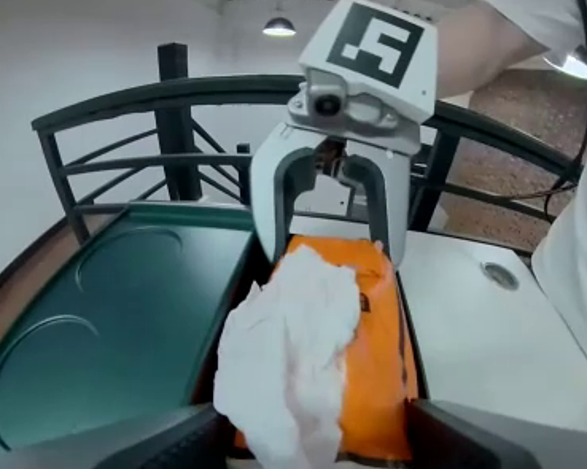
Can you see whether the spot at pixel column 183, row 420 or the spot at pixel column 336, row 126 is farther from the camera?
The spot at pixel column 336, row 126
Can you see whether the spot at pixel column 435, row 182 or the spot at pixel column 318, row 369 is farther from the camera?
The spot at pixel column 435, row 182
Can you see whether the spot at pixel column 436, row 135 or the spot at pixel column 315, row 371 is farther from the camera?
The spot at pixel column 436, row 135
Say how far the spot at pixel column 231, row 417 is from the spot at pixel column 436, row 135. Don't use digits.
Twenty-eight inches
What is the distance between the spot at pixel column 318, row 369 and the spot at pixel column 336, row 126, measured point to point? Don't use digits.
Seven inches
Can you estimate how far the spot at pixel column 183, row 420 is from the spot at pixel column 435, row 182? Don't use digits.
Twenty-eight inches
